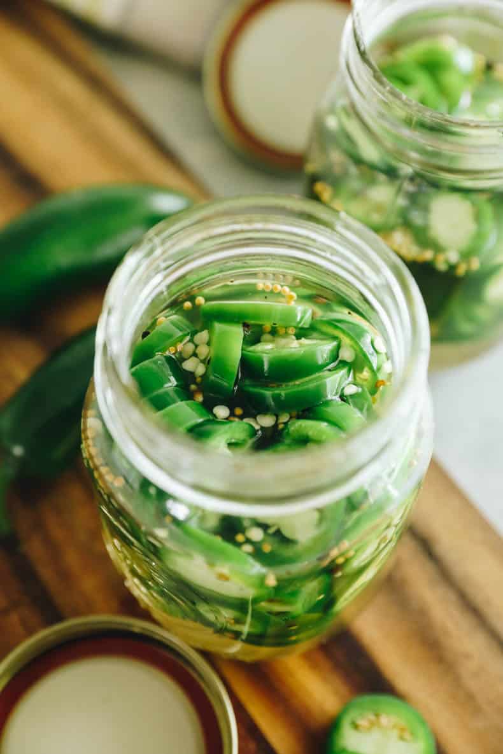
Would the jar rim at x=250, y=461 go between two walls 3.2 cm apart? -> nope
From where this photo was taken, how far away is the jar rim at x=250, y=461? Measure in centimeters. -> 26.2
